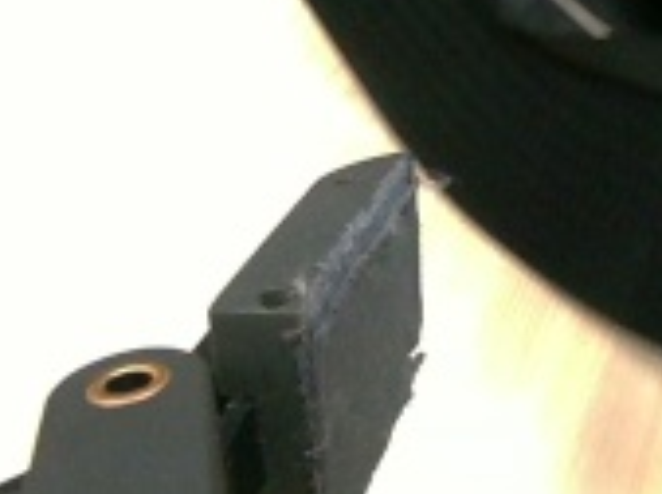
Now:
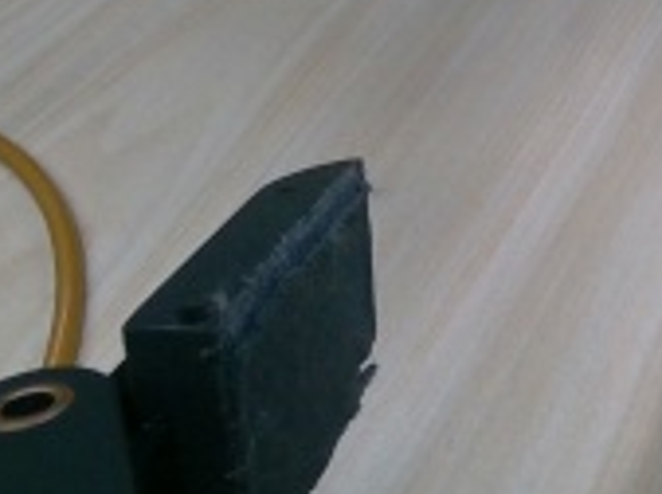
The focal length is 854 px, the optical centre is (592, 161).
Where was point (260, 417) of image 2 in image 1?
on the gripper
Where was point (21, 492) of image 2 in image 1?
on the gripper
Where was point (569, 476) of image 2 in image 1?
out of view
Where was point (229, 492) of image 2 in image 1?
on the gripper
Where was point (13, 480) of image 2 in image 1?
on the gripper
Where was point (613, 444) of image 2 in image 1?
out of view
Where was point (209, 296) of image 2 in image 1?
on the gripper
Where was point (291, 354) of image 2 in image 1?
on the gripper
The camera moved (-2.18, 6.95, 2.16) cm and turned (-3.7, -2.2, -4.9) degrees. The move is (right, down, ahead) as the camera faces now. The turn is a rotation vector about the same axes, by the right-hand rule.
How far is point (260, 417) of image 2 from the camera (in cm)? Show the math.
In image 1: it moves with the camera, so can't triangulate
Depth by eye ≈ 7.1 cm
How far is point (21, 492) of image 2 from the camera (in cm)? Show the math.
In image 1: it moves with the camera, so can't triangulate
Depth by eye ≈ 5.6 cm
